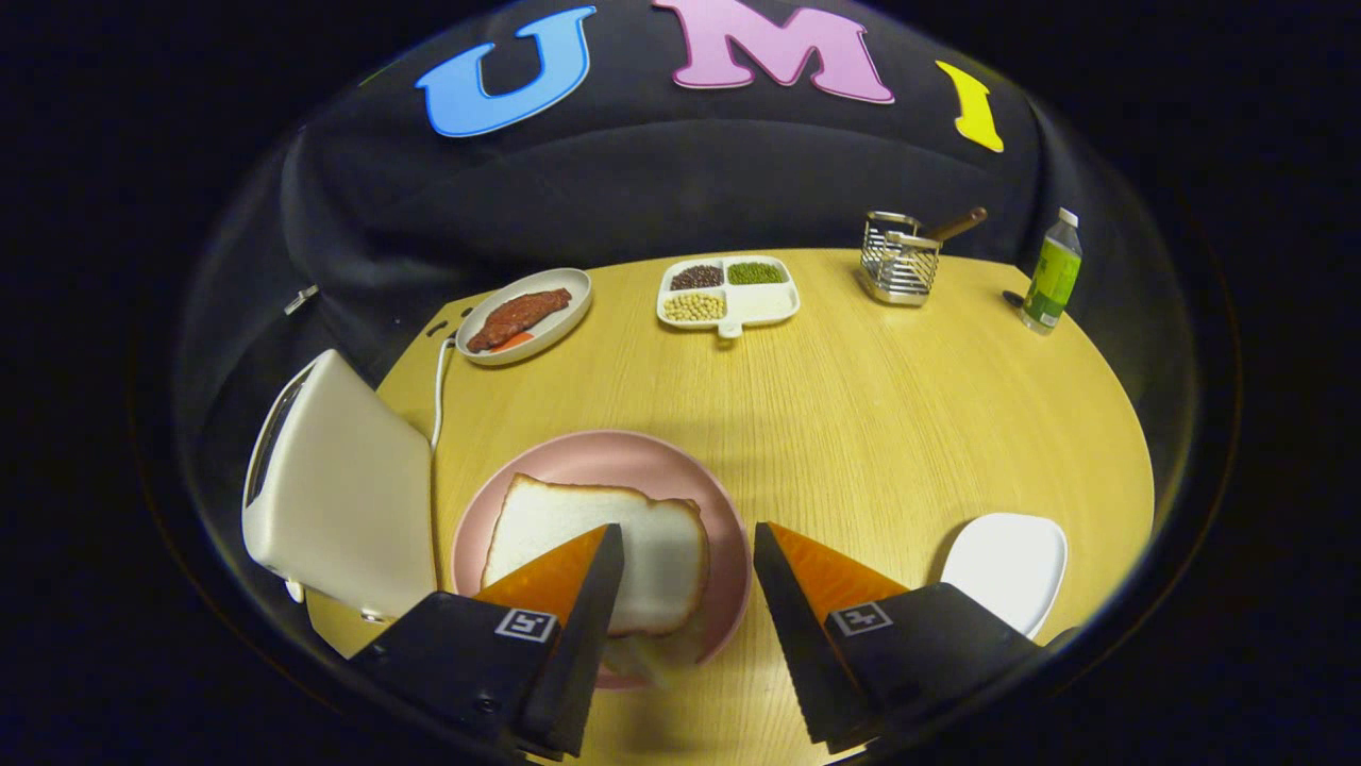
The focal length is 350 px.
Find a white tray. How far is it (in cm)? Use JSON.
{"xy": [762, 304], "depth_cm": 35.9}
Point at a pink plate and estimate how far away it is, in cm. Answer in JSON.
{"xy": [621, 459], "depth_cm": 24.3}
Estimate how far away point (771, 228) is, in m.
0.486
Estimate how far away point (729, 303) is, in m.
0.361
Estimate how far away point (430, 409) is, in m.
0.340
